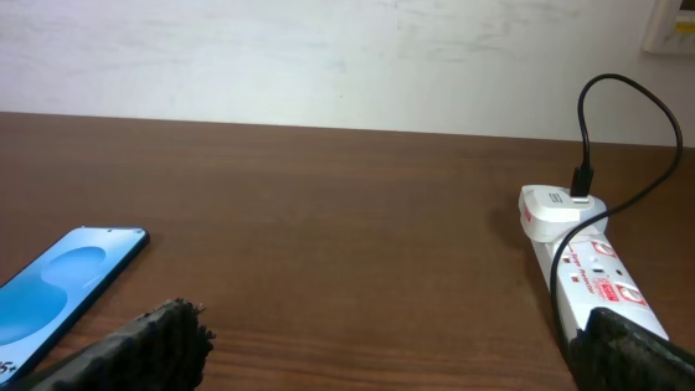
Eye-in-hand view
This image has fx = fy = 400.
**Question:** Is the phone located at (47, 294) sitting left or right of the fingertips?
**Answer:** left

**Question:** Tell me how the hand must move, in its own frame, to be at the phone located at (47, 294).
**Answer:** left: 265 millimeters, down: 137 millimeters, forward: 165 millimeters

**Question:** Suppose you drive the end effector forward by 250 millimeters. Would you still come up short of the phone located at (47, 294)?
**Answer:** nope

